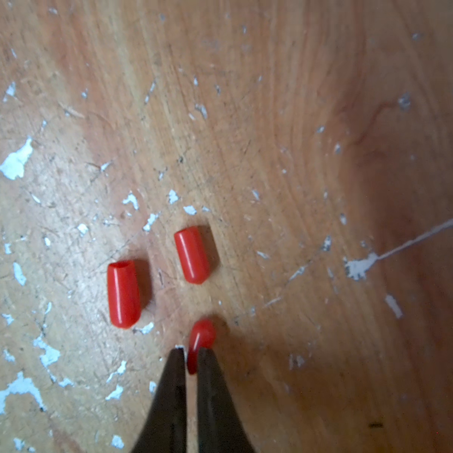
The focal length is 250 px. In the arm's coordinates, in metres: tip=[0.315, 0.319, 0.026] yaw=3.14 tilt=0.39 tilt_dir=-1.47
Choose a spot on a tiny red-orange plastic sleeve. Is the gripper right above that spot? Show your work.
Tiny red-orange plastic sleeve: at (201, 336)
Where the gripper would land: (200, 366)
Gap right in the image ≈ 0.001 m
Gap up in the image ≈ 0.009 m
Image right, in the arm's axes = (cos(yaw), sin(yaw)) = (cos(3.14), sin(3.14)) = (-1.000, 0.002)
Image up, in the arm's axes = (-sin(yaw), cos(yaw)) = (-0.002, -1.000)
Move = gap right × image right + gap up × image up = 0.001 × (-1.000, 0.002) + 0.009 × (-0.002, -1.000) = (-0.001, -0.009) m
Goal = tip + move = (0.315, 0.319) + (-0.001, -0.009) = (0.314, 0.310) m
Distance to move = √((-0.001)² + (-0.009)²) = 0.009 m
Lined up (within 0.02 m)? 0.009 < 0.02, so yes
